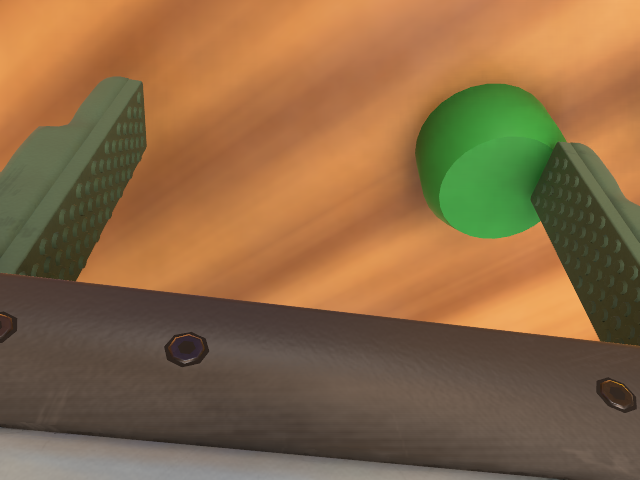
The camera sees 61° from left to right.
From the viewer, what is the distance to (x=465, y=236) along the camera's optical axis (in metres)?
0.20

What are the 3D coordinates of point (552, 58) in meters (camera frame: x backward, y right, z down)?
(-0.160, 0.069, -0.054)

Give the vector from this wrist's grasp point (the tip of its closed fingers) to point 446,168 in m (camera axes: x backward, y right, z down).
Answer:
(-0.006, 0.028, 0.006)

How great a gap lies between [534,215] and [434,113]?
1.72 inches

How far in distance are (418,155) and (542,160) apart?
38 mm

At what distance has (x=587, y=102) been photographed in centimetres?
16.9

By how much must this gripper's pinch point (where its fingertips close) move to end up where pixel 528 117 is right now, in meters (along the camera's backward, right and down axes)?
(-0.001, 0.050, -0.007)

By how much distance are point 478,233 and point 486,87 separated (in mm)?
44

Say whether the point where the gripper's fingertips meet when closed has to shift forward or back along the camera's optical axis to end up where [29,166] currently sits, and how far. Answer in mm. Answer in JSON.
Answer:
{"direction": "back", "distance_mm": 47}

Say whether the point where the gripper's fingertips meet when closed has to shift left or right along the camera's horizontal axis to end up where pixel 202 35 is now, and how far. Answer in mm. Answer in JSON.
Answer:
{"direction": "left", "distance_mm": 42}

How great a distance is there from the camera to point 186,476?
0.05 meters

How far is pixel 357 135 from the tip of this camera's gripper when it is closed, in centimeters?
2.9

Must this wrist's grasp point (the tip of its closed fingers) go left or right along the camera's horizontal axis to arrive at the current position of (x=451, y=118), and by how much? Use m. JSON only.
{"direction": "right", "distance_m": 0.030}

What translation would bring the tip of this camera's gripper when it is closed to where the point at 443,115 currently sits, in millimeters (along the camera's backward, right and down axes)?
(-14, 29, -11)

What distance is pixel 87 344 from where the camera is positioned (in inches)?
2.32

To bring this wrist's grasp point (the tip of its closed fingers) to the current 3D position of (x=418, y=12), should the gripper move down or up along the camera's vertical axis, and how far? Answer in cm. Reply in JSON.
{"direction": "up", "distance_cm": 3.7}

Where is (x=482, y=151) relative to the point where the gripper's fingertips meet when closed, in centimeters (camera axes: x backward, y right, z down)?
(-0.1, 3.7, 0.2)

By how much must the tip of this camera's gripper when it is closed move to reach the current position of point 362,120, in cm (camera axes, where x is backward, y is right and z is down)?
(-2.4, 0.5, -1.2)

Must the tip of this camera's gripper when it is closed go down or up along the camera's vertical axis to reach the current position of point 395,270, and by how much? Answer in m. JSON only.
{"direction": "down", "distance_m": 0.039}

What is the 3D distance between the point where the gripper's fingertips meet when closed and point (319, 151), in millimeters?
33
